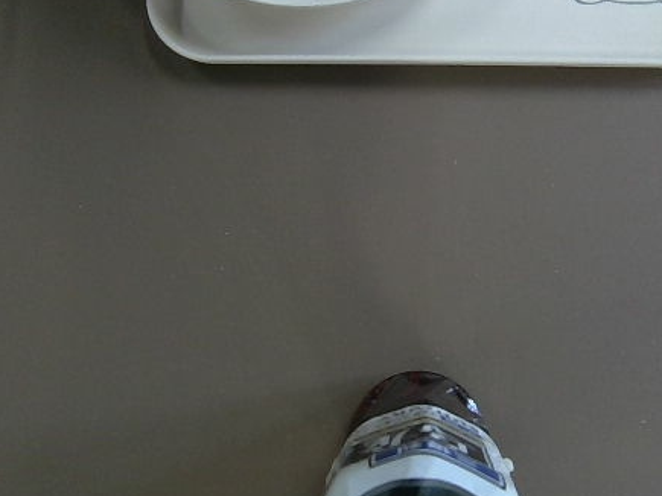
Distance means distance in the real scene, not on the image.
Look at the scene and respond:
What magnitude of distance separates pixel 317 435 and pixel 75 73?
0.225m

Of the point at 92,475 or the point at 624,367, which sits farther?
the point at 92,475

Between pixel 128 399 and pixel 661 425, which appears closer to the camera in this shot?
pixel 661 425

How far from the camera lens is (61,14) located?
0.381 meters

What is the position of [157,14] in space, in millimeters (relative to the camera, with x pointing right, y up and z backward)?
(-89, 120, -366)

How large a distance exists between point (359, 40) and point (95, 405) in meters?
0.227

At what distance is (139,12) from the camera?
37.6 centimetres

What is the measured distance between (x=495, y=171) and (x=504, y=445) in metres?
0.134

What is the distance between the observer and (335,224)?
0.356m

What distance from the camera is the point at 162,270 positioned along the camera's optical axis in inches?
14.38

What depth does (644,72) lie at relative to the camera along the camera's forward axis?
0.342 meters

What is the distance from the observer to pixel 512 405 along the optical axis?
34.0 centimetres

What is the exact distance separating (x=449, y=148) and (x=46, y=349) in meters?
0.228

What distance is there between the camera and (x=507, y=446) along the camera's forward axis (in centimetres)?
33.9

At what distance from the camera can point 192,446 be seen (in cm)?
35.7

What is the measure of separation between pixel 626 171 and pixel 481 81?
8.5 cm

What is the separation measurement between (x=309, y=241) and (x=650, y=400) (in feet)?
0.603

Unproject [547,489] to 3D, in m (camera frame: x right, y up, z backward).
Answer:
(0.104, -0.116, -0.335)

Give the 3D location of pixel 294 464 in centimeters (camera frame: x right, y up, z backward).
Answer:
(-1.7, -10.6, -35.1)

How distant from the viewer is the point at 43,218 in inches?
14.74

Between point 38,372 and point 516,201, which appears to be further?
point 38,372
